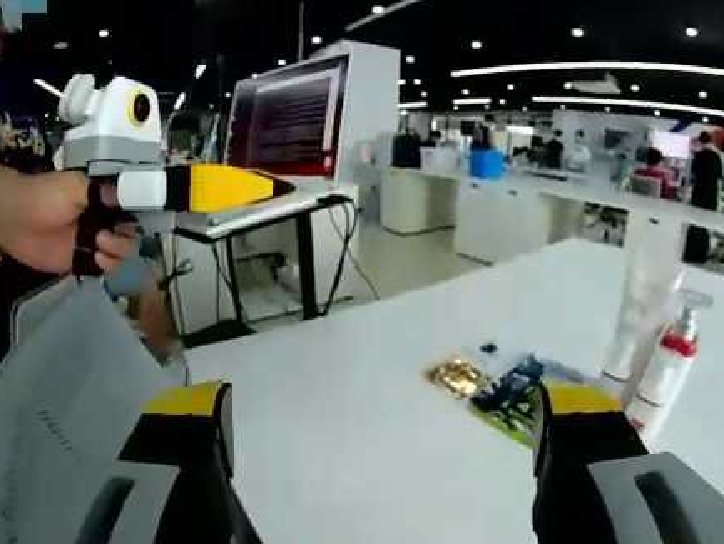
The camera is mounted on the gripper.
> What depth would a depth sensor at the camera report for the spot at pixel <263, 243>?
about 266.8 centimeters
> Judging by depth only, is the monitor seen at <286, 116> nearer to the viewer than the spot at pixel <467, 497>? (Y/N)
N
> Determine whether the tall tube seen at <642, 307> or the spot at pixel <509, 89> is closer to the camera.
the tall tube seen at <642, 307>
